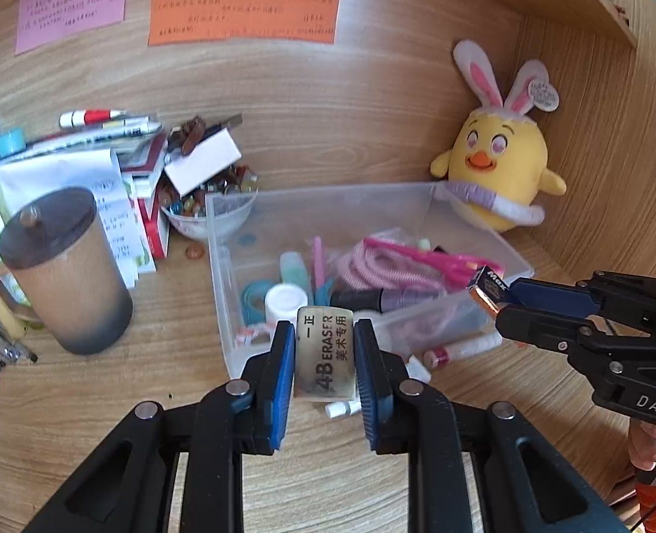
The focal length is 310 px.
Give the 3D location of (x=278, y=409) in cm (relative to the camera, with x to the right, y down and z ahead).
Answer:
(-1.4, 4.0, 7.7)

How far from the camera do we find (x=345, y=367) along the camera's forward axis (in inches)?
4.55

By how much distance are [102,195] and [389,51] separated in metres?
0.358

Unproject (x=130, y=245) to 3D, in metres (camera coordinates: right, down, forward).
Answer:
(-0.187, -0.018, 0.245)

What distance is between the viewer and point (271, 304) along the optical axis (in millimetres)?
198

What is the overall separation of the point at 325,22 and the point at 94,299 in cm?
35.4

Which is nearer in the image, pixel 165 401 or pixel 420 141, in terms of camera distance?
pixel 165 401

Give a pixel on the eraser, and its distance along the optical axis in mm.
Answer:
[325,353], 119 mm

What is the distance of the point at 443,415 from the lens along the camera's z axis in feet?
0.221

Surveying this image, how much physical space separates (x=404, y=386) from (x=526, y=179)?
14.30 inches

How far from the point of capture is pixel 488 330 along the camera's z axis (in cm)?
26.9

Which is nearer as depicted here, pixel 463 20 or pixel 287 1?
pixel 287 1

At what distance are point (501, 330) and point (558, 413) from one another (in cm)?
17.1

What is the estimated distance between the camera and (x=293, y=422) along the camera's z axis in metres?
0.190

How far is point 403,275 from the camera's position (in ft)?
0.866

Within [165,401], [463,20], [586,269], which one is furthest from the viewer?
[586,269]

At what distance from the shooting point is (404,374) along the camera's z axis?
0.088 meters

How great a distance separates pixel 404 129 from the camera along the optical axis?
395mm
